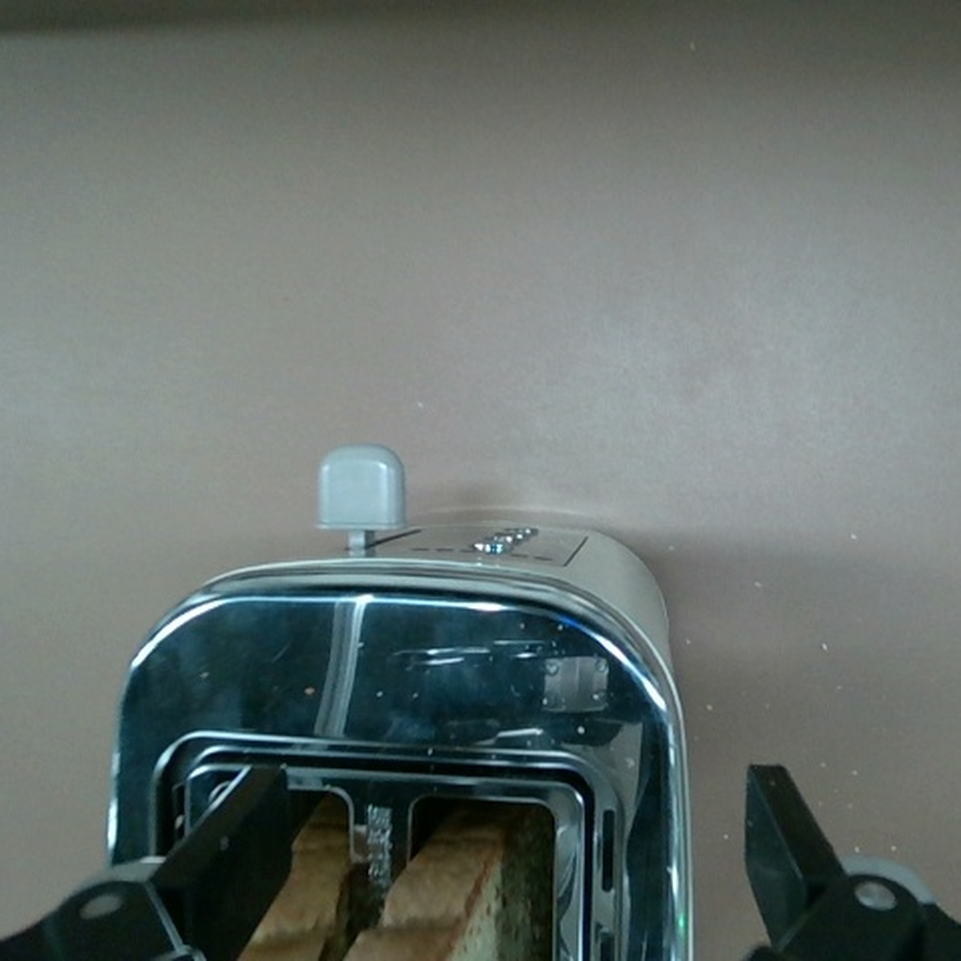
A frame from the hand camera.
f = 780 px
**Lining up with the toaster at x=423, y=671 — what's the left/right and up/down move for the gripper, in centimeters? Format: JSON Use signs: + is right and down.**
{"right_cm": -2.5, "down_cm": -1.6}

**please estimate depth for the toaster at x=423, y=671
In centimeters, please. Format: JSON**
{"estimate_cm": 18.7}

